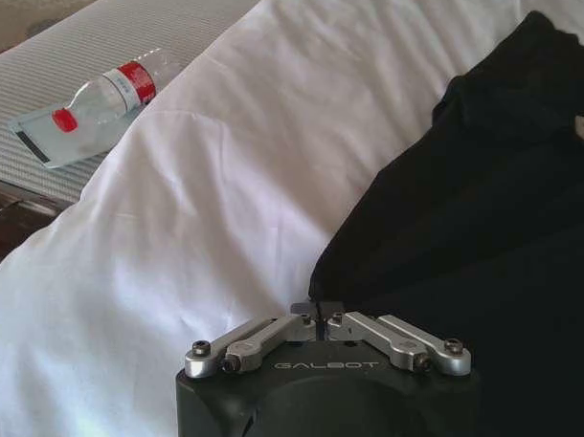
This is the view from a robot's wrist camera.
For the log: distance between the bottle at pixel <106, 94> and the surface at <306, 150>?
39.3 centimeters
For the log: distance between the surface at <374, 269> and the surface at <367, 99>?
19.9 centimeters
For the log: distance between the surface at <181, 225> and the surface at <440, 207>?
21.7 centimeters
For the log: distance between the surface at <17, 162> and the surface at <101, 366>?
46.8 centimeters
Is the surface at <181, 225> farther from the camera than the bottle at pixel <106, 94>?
No
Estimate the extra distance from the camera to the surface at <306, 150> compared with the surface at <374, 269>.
5.5 centimeters
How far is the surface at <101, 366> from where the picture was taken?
20.8 centimeters
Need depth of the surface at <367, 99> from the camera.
39.3 centimeters
